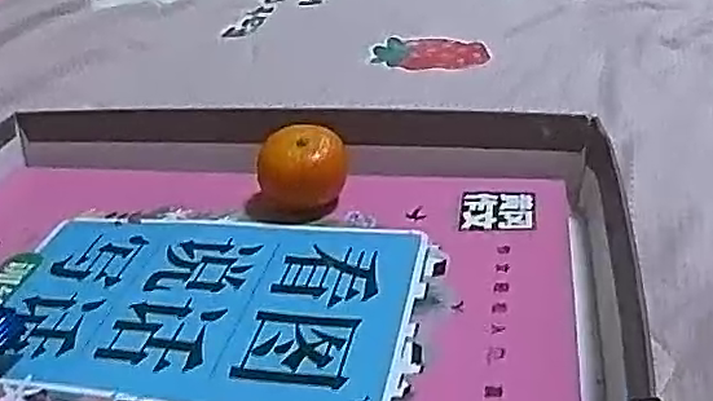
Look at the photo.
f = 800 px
If this photo were rotated a quarter turn counterclockwise, would the shallow box lid end up below or above the tangerine at (300,167)? Above
If a robot sorting these two by position mixed up its rule and ordered them right-to-left instead of left-to-right, which comes first, the shallow box lid or the tangerine at (300,167)? The shallow box lid
With pixel rows counted downward from the top edge, which has the smaller row number, the shallow box lid or the tangerine at (300,167)? The tangerine
